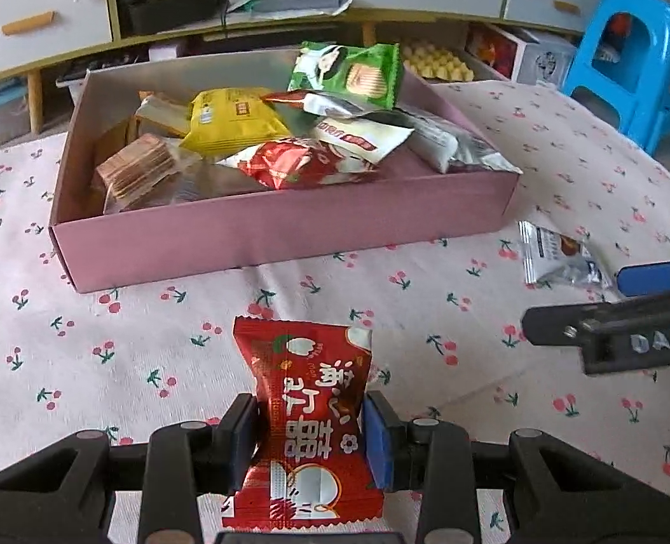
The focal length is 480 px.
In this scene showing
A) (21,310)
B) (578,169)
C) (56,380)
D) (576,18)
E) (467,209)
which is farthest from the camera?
(576,18)

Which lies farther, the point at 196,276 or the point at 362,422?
the point at 196,276

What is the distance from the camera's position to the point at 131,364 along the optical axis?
19.2 cm

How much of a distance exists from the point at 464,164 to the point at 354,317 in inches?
4.05

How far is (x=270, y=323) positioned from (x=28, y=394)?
12.5 centimetres

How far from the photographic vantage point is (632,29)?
117.1cm

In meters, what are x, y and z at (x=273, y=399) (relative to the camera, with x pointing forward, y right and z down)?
(0.133, -0.018, 0.037)

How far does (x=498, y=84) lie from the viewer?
456 millimetres

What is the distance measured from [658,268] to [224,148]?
0.263 m

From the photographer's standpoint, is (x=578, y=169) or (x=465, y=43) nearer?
(x=578, y=169)

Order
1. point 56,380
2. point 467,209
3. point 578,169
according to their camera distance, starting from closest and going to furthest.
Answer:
point 56,380 < point 467,209 < point 578,169

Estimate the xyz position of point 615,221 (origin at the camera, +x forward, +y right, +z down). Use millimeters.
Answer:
(312, 213, -40)

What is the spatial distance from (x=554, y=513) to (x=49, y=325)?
0.734ft

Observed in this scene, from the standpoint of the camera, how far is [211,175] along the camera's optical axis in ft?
0.804

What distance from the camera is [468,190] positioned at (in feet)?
0.826

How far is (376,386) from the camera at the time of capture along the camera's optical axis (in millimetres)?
200

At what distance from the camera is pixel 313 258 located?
25.1 cm

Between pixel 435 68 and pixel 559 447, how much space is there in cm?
133.4

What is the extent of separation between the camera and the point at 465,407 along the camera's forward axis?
19.6 centimetres

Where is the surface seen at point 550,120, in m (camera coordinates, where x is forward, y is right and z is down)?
(0.411, 0.210, -0.148)

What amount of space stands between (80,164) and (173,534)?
0.805ft

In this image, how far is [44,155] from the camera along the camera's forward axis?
306 millimetres
